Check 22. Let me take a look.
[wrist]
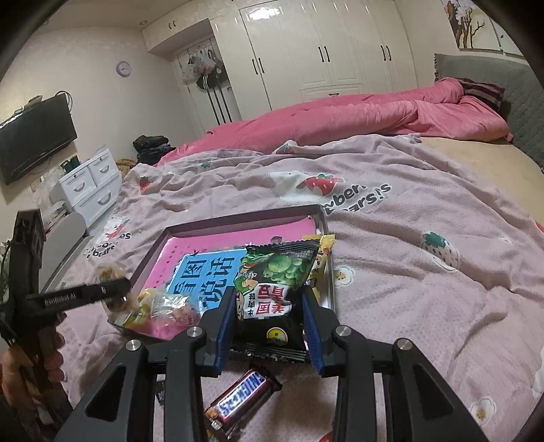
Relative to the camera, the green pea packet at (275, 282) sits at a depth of 109 mm.
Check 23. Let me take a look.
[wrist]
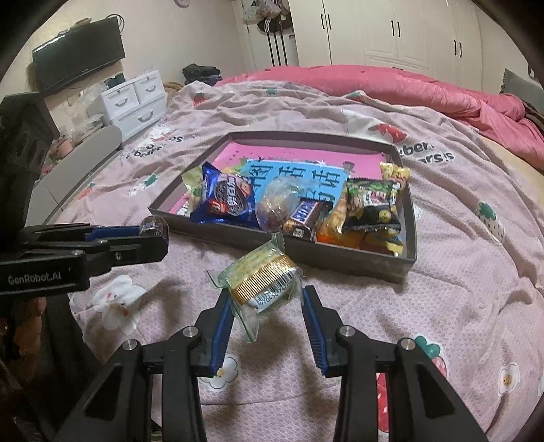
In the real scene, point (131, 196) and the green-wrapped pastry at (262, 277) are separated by 354 mm, point to point.
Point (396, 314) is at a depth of 138 mm.
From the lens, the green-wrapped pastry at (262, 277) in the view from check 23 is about 103 mm away.
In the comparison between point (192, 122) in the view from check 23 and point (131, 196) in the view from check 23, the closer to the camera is point (131, 196) in the view from check 23.
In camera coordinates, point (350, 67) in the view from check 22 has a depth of 1716 mm.
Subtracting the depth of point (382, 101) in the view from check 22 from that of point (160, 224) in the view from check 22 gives -423 mm.
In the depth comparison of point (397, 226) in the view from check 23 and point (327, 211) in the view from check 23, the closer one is point (397, 226) in the view from check 23.
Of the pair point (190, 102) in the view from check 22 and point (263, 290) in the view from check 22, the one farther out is point (190, 102) in the view from check 22.
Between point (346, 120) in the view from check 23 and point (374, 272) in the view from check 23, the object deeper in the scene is point (346, 120) in the view from check 23.
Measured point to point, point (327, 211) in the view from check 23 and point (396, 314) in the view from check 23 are 122 mm apart.
